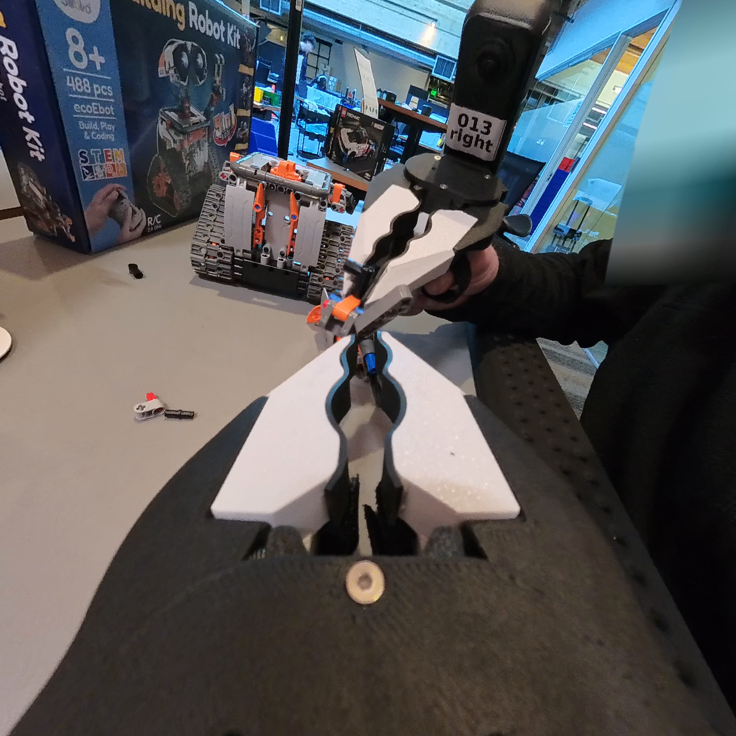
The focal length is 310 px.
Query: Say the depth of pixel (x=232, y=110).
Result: approximately 419mm
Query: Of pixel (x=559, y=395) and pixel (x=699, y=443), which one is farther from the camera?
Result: pixel (x=559, y=395)
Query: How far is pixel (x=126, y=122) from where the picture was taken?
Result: approximately 285mm
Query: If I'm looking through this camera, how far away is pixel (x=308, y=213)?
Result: approximately 286mm
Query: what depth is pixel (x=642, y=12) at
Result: approximately 3118mm
